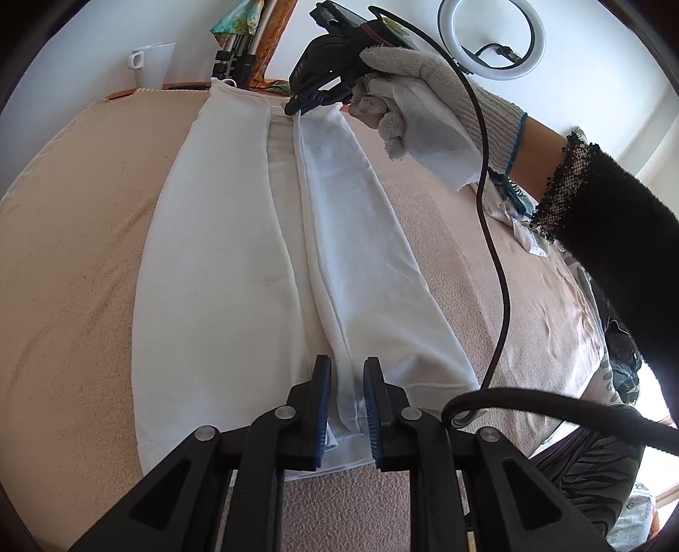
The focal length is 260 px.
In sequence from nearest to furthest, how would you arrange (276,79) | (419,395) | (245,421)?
(245,421), (419,395), (276,79)

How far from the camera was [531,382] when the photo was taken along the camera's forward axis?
0.203 metres

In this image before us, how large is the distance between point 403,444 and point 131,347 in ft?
0.435

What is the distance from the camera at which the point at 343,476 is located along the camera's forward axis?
0.353 ft

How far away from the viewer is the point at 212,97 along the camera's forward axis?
0.234 m

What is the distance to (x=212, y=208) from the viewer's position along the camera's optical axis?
0.157 m

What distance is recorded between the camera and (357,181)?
235 mm

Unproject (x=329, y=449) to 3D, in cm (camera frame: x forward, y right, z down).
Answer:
(10.8, -0.6, 7.4)

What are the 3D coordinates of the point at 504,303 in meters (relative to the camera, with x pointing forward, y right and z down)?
(0.237, 0.171, 0.010)

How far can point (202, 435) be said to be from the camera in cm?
6.2

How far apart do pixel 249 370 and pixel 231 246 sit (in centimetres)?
7.7

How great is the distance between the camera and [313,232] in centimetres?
17.7

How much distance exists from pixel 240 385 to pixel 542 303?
0.398 m

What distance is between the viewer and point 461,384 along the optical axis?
0.134 meters

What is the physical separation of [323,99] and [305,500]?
1.199 feet

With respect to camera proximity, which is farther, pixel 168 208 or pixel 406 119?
pixel 406 119

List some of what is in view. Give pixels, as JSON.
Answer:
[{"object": "ring light", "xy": [492, 38]}, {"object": "black cable", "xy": [492, 254]}, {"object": "beige blanket", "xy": [71, 254]}]

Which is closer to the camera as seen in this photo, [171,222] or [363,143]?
[171,222]
